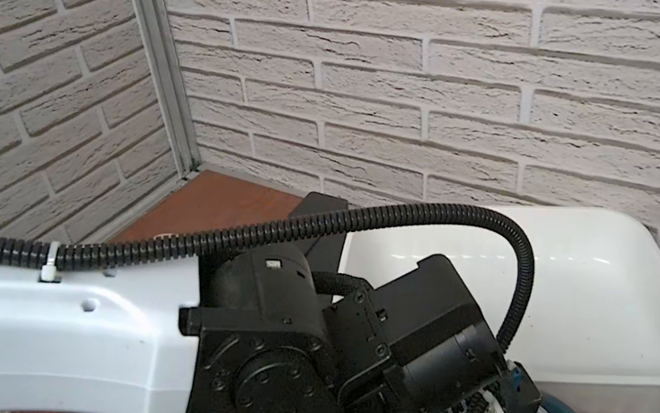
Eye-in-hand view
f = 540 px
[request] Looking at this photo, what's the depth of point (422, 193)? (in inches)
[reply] 31.0 inches, roughly.
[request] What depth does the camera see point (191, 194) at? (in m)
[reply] 0.920 metres from the camera.
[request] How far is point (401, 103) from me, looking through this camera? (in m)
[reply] Approximately 0.734 metres.
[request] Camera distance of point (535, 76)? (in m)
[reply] It's about 0.608 metres away.
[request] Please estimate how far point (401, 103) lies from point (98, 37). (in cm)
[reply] Around 48.7 centimetres.
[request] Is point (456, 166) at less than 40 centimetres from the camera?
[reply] no
